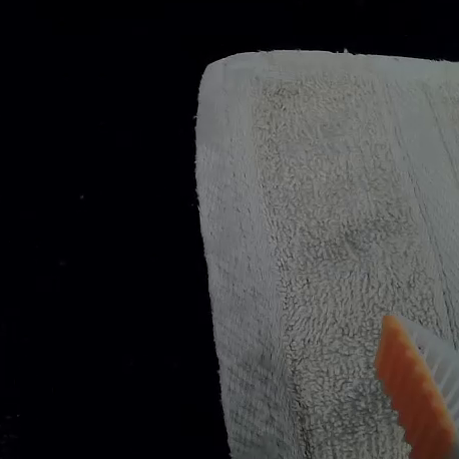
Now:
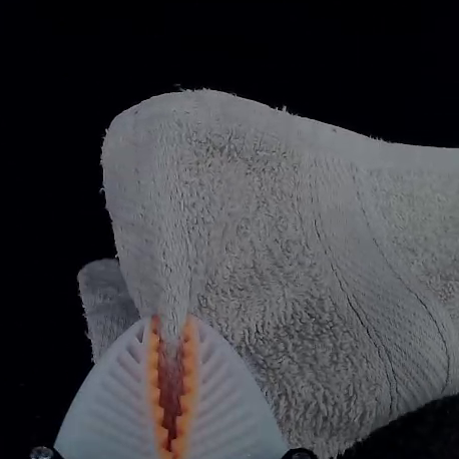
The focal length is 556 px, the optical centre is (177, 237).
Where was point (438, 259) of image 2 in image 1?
out of view
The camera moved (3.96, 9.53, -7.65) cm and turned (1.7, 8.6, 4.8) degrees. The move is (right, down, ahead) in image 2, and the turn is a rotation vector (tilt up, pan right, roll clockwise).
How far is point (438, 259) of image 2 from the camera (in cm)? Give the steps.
In image 1: out of view, so can't triangulate
Depth ≈ 15.7 cm
